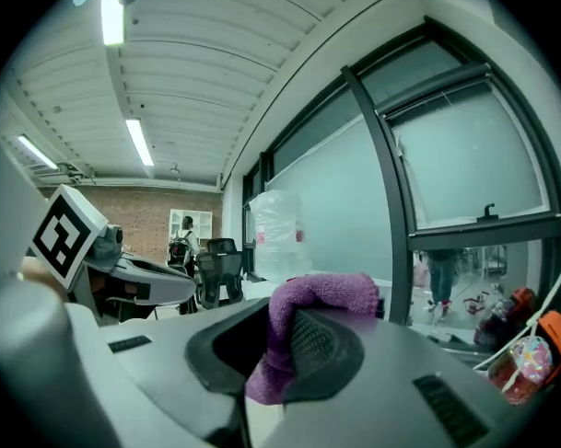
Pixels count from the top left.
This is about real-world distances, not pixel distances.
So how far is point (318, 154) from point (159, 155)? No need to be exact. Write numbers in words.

two hundred ninety-five centimetres

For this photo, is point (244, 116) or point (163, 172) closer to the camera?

point (244, 116)

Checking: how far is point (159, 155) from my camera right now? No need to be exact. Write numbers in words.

two hundred nine centimetres

